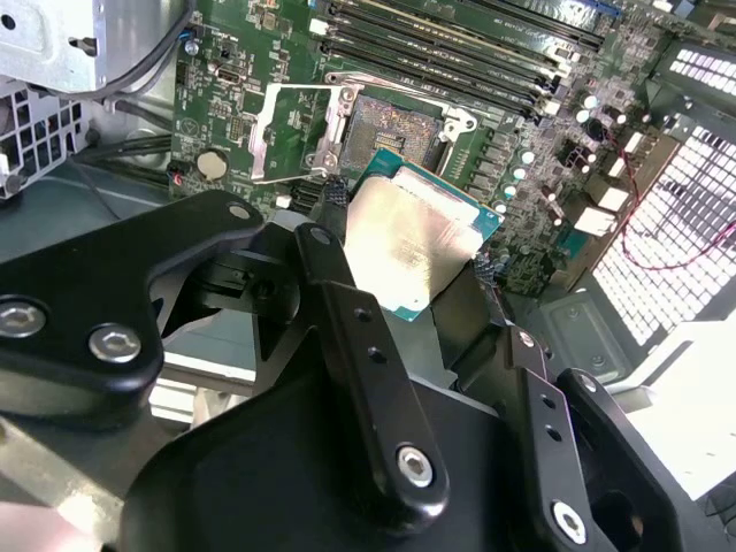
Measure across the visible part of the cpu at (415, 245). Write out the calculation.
Actual size ≈ 4.2 cm
Edges: (349, 205), (459, 271)
Size in pixels = √((459 - 349)² + (271 - 205)²) = 128 px
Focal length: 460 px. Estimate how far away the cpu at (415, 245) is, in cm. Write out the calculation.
Distance from the camera = focal length × actual size / size in pixels = 460 × 4.2 / 128 = 15.1 cm
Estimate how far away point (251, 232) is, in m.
0.10
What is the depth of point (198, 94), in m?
0.29
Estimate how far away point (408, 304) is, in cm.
15.6
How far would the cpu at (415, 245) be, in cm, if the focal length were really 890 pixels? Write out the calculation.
Distance from the camera = focal length × actual size / size in pixels = 890 × 4.2 / 128 = 29.2 cm
